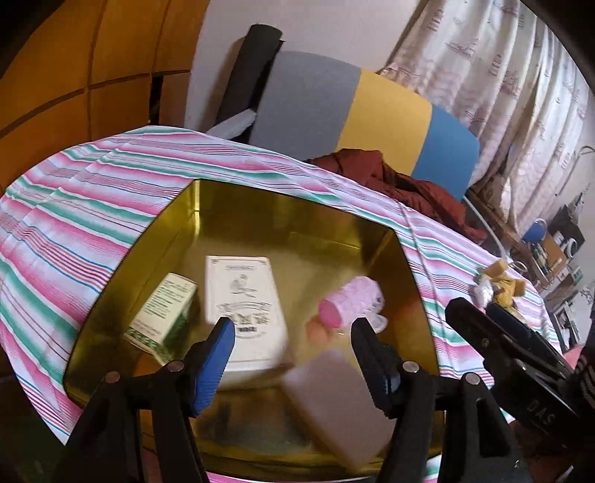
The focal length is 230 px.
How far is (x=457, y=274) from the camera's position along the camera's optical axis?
34.8 centimetres

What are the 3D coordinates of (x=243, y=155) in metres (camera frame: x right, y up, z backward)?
(-0.097, 0.209, -0.417)

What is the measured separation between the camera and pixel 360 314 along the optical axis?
199 mm

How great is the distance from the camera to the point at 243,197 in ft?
0.88

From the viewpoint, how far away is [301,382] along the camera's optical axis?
145mm

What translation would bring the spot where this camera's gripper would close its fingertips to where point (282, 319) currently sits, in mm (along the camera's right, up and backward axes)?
(-6, -4, -16)

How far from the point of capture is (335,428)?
0.407ft

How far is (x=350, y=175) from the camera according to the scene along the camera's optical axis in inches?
21.81

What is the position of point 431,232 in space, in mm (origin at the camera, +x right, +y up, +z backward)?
(301, 59, -428)

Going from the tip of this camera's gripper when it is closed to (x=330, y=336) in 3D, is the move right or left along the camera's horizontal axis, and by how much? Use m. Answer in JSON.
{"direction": "right", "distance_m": 0.036}

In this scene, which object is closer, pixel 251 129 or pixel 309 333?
pixel 309 333

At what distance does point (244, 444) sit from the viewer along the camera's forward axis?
0.12 metres

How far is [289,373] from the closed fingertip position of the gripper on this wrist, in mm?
49

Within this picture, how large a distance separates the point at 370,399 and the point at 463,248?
0.48 meters

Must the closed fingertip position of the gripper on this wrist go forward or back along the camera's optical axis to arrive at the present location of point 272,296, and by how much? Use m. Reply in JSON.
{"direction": "forward", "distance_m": 0.028}

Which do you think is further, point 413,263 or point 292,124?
point 292,124

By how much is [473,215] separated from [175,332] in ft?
4.10

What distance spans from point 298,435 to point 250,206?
0.25 metres

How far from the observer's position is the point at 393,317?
0.764 feet

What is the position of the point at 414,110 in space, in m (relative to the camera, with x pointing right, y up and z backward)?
(0.544, 0.666, -0.751)

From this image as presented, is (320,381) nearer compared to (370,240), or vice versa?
(320,381)

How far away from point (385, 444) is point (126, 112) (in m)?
1.09

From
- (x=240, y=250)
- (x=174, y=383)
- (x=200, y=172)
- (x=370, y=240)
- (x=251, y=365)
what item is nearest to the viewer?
(x=174, y=383)

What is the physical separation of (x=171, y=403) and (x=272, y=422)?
11.8 centimetres

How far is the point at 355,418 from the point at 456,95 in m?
1.45

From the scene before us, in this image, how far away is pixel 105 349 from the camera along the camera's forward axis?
4.82 inches

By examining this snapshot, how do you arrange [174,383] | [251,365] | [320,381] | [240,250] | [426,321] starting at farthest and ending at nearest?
[240,250] > [426,321] > [320,381] > [251,365] > [174,383]
